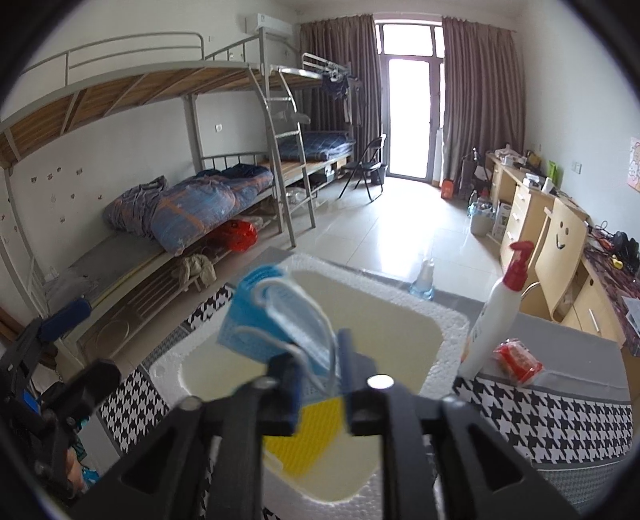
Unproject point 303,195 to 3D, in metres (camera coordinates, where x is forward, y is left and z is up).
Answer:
(2.329, 0.172, 0.762)

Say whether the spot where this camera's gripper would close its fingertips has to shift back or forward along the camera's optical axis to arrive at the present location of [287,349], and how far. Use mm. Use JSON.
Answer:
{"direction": "back", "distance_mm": 31}

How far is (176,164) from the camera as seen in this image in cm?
194.0

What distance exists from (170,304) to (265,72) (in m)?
1.833

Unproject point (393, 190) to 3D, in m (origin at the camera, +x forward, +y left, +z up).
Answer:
(3.073, -0.985, 1.103)

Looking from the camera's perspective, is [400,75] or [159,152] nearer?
[159,152]

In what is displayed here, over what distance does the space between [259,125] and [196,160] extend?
1.100 meters

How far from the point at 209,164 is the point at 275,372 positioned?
2.702 metres

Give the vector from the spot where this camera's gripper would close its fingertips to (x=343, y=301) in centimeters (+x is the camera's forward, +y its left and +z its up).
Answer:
(8.0, -1.9, 1.2)

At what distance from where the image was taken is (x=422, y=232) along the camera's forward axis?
7.113ft

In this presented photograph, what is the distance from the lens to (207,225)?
120.9 centimetres

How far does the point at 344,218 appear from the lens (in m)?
2.416

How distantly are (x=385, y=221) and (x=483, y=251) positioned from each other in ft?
3.300

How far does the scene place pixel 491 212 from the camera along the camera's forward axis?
6.225 ft

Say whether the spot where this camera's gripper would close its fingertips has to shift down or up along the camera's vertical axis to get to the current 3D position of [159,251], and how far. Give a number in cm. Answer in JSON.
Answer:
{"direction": "up", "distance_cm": 15.6}

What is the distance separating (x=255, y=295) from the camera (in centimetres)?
10.3

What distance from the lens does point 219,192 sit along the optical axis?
4.225ft

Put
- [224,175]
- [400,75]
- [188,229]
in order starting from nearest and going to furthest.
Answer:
[188,229] → [224,175] → [400,75]

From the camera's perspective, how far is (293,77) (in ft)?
6.086

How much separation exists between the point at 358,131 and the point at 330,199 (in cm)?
129.0

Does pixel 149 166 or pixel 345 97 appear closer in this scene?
pixel 149 166

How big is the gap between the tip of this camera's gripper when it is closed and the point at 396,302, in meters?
0.080

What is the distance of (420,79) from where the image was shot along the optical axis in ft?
8.138

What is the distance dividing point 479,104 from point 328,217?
105.65 inches

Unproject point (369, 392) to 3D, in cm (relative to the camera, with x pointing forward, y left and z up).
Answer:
(7.4, -1.6, -4.0)

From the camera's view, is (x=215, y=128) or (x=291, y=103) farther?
(x=215, y=128)

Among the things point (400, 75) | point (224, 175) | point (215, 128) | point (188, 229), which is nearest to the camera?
point (188, 229)
